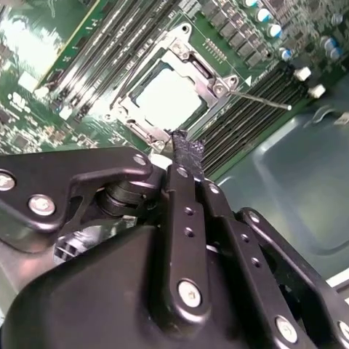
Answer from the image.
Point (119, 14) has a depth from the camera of 0.204 m.
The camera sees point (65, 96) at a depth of 0.230 m.
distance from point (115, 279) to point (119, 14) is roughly 0.198 m
